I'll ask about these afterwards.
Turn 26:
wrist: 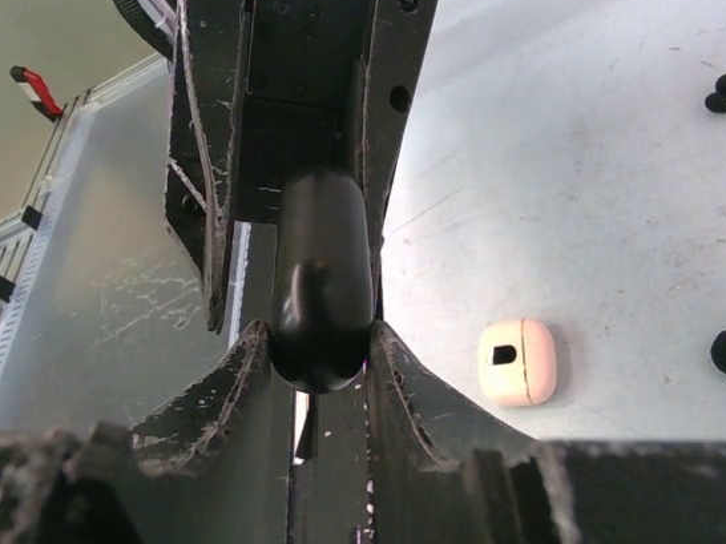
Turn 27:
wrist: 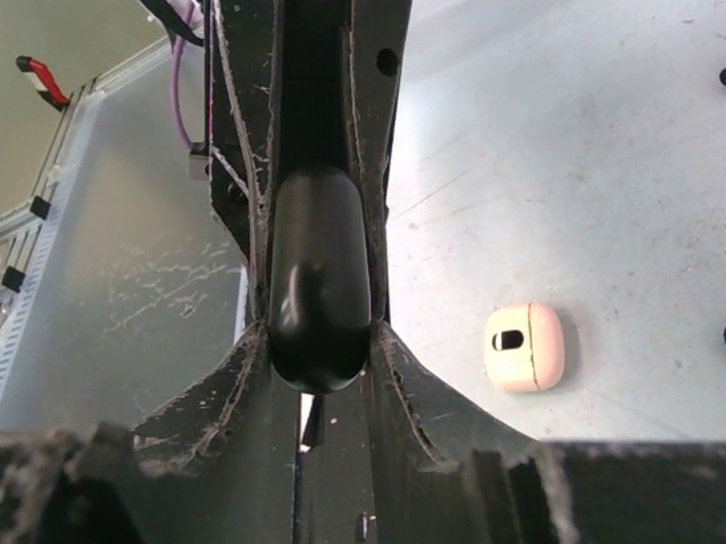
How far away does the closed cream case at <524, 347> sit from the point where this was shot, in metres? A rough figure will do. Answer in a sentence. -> Its depth is about 0.33m.
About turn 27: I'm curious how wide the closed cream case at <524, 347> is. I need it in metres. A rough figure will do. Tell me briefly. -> Around 0.05m, I'd say.
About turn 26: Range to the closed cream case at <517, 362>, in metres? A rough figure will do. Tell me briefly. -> Depth: 0.33m.
